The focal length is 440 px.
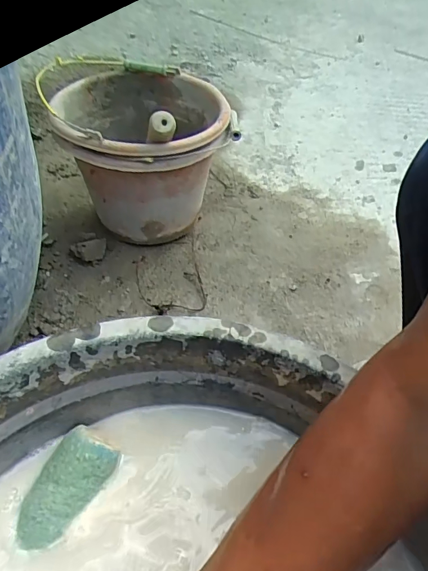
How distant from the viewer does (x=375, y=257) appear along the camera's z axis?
2.702 feet

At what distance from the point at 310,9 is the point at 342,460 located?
6.774 ft

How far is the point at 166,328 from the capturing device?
1.379 feet

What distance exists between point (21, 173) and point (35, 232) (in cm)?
8.6

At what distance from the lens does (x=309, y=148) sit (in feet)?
3.52

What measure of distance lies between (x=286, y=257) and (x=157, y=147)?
326 mm

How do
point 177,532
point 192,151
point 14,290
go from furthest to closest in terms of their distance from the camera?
1. point 192,151
2. point 14,290
3. point 177,532

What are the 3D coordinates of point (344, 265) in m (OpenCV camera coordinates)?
(0.239, -0.037, 0.807)

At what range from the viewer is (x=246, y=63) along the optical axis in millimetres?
1579

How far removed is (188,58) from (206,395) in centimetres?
156.7

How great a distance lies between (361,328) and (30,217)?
0.52 metres

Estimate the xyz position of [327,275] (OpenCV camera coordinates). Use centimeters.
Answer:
(20.4, -1.9, 79.3)

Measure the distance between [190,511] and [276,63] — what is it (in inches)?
61.21

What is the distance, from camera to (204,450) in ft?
1.47

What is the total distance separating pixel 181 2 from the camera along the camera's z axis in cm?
225.5

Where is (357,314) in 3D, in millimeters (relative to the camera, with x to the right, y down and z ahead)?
(240, 49, 738)

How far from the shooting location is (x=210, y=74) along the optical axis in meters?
1.52

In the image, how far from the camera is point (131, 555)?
386 millimetres

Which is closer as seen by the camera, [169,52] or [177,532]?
[177,532]

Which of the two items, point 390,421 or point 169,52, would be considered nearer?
point 390,421

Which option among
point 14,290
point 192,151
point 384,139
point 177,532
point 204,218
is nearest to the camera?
point 177,532

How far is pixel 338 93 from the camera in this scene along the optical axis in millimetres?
1256

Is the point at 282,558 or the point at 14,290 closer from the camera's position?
the point at 282,558
